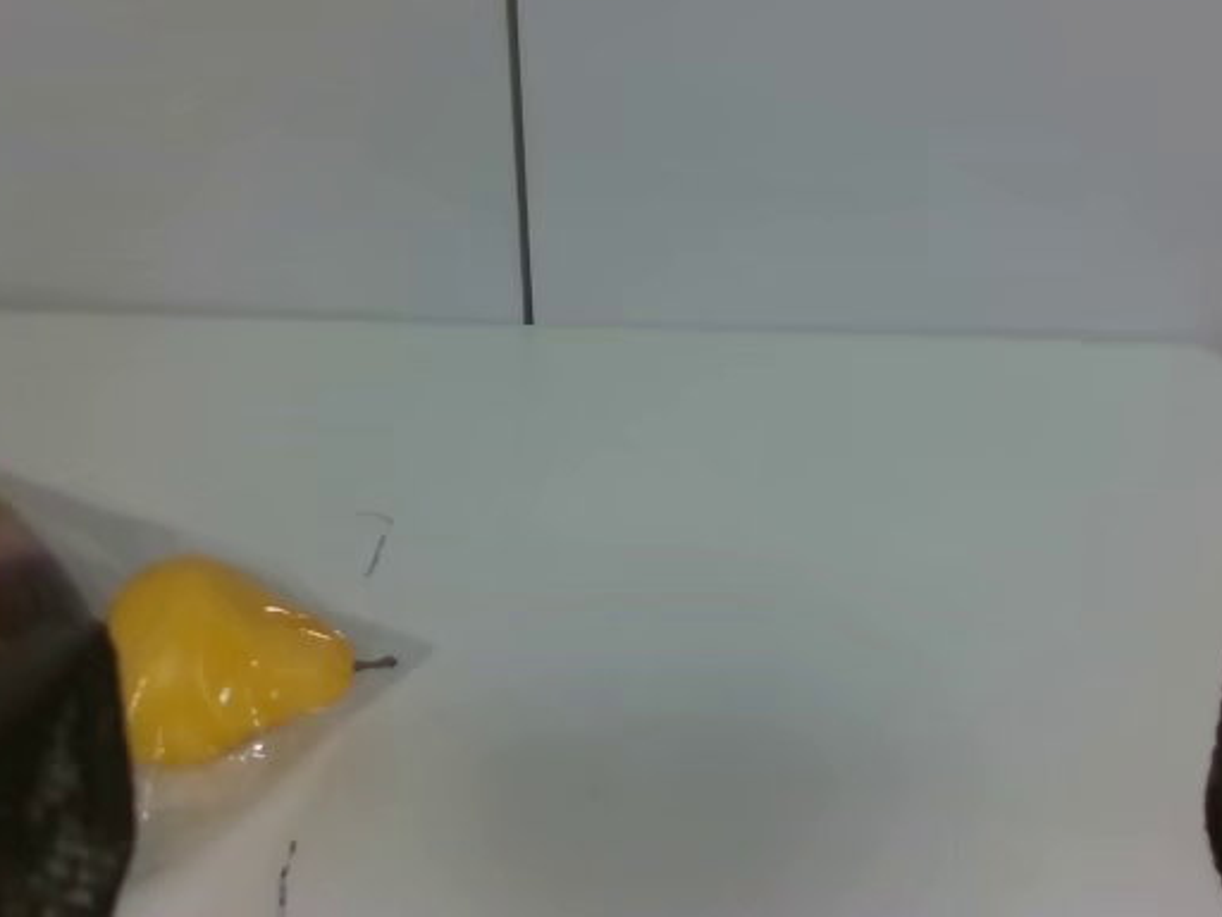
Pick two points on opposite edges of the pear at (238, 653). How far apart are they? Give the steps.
True size ≈ 7.1 cm
Edges: (193, 554), (272, 728)
Apparent size = sqrt((272 - 193)^2 + (728 - 554)^2) = 191 px
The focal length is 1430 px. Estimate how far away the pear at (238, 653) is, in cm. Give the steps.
Depth = focal length * true size / apparent size = 1430 * 7.1 / 191 = 53.2 cm
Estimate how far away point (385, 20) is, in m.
0.69
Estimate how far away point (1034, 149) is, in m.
0.69
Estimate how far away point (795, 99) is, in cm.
68.6
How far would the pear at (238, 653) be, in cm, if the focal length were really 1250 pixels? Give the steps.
Depth = focal length * true size / apparent size = 1250 * 7.1 / 191 = 46.5 cm
